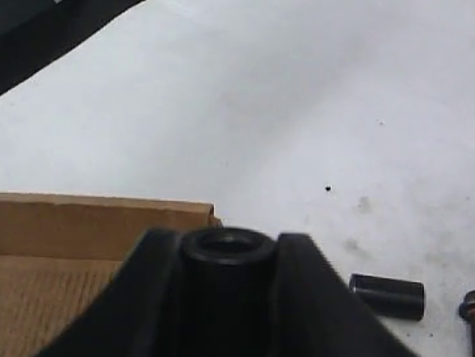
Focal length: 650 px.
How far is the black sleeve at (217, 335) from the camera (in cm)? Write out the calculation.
Physical span ≈ 1.6 cm
Edges: (178, 334), (272, 338)
Span in pixels = √((272 − 178)² + (338 − 334)²) = 94 px
Depth = focal length × physical span ÷ span in pixels = 650 × 1.6 ÷ 94 = 11.1 cm
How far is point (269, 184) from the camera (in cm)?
36.5
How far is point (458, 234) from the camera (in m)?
0.337
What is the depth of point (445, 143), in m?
0.385
